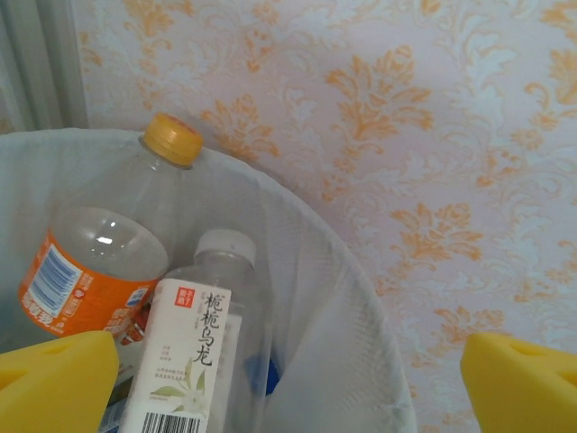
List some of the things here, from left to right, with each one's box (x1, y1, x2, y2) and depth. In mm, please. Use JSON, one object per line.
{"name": "trash can", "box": [0, 129, 417, 433], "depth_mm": 178}
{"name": "plastic bottle orange cap", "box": [142, 113, 203, 167], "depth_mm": 196}
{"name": "clear bottle white cap", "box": [195, 229, 256, 267], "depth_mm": 226}

